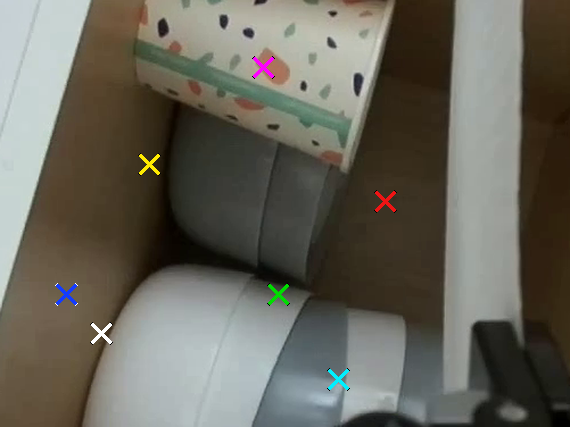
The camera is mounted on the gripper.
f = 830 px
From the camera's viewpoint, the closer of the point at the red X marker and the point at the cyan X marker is the point at the cyan X marker.
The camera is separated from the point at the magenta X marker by 387 mm.
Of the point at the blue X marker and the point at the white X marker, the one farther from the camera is the point at the white X marker.
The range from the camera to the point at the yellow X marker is 485 mm.
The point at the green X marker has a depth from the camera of 517 mm.
